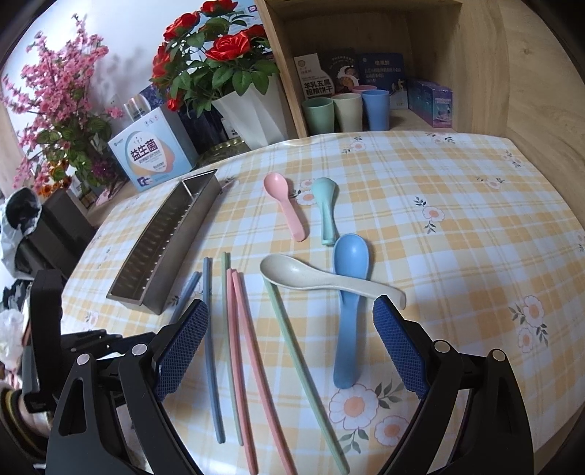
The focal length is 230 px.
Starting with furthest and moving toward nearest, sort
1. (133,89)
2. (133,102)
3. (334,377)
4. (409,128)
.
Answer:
(133,89)
(133,102)
(409,128)
(334,377)

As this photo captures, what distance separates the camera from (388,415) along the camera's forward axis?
0.405 feet

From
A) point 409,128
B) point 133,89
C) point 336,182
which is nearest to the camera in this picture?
point 336,182

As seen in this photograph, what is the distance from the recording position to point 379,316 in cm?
10.5

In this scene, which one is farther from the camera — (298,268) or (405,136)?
(405,136)

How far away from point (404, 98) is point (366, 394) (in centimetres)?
79.3

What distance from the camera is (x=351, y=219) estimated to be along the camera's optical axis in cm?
27.6

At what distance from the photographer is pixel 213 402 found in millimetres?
163

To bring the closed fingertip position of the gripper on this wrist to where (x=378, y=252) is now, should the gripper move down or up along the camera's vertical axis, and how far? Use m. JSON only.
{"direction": "up", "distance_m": 0.026}

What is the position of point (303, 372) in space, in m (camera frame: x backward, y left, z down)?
(-0.169, -0.013, 0.110)

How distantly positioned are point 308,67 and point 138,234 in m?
0.604

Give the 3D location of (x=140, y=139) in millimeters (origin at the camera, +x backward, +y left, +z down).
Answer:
(-540, 461, -324)

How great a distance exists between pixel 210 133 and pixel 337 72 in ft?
1.490

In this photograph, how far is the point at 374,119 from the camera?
46.3 centimetres

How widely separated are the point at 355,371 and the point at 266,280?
13.3cm

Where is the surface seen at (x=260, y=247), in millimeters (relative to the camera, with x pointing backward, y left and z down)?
(-286, 35, 6)

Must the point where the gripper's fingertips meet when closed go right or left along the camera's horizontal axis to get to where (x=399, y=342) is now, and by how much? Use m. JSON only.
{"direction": "right", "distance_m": 0.046}

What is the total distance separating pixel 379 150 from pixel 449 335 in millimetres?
349

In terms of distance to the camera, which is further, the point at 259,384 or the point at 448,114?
the point at 448,114

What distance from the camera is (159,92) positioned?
0.515 meters

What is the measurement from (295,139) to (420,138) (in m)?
0.275

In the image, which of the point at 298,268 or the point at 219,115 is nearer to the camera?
the point at 298,268

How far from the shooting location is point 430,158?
0.327 meters

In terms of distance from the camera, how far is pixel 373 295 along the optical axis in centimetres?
18.8

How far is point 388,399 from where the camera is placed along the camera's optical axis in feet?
0.437

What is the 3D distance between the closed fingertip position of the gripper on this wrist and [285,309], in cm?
9.4

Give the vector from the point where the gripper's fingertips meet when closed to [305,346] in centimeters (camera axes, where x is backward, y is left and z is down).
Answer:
(-5.7, -1.4, 5.6)
